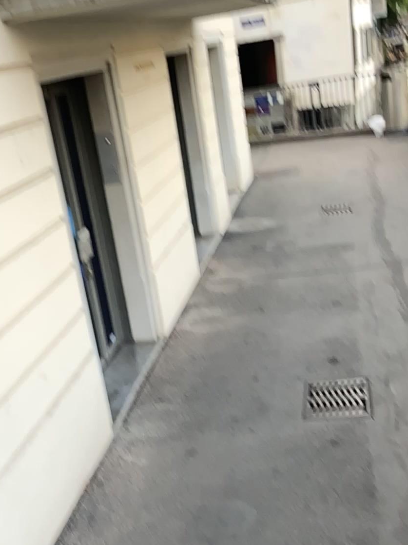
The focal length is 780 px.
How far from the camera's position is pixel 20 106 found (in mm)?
4020

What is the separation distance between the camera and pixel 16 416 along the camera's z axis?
3.58 meters

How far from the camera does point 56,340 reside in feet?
13.7

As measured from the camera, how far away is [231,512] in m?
3.83

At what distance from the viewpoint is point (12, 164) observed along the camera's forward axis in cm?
386

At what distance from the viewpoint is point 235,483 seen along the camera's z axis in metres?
4.09

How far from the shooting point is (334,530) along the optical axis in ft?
11.7

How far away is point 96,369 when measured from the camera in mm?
4854

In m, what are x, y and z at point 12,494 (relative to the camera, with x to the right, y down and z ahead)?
(-0.86, 0.99, 3.43)

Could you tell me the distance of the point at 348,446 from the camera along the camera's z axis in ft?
14.1
